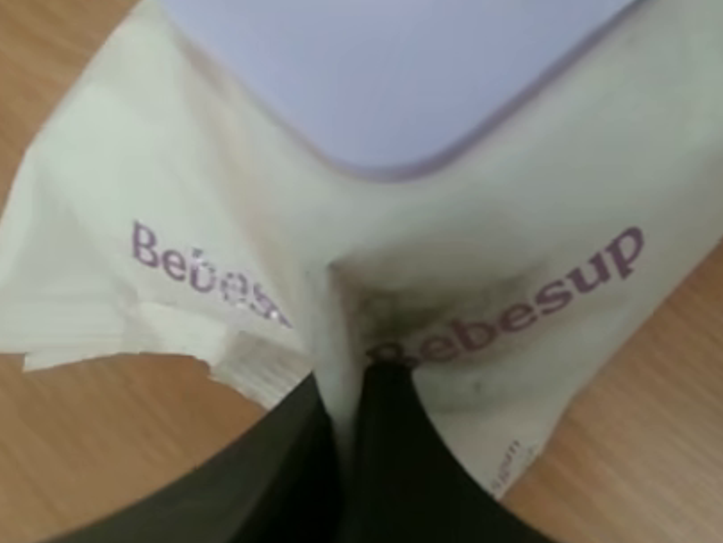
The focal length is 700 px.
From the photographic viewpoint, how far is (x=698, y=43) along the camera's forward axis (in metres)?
0.108

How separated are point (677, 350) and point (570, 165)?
0.252 feet

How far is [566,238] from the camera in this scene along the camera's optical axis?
11.2cm

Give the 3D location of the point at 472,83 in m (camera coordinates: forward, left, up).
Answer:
(0.103, -0.017, 0.029)

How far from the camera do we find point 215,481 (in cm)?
8.3

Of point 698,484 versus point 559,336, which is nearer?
point 559,336

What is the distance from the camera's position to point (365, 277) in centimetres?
11.2

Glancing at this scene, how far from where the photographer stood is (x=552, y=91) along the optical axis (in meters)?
0.105

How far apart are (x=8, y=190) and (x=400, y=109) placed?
0.159 m

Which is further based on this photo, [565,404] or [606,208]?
[565,404]

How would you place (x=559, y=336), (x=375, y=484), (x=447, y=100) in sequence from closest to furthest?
(x=375, y=484)
(x=447, y=100)
(x=559, y=336)

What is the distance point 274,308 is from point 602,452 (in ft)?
0.292

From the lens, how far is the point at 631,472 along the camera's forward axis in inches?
6.14

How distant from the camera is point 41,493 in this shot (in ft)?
0.612

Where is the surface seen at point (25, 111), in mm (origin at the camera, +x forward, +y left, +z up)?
(225, 104, 50)

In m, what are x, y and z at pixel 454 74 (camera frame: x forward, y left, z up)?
(0.103, -0.014, 0.030)

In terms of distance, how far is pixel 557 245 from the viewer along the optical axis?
11.2 cm

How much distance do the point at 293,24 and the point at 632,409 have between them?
11.5 centimetres

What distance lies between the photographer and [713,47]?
10.9cm

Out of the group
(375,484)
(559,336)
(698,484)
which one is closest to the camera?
(375,484)

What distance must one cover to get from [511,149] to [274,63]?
39 millimetres

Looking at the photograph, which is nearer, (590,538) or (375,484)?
(375,484)
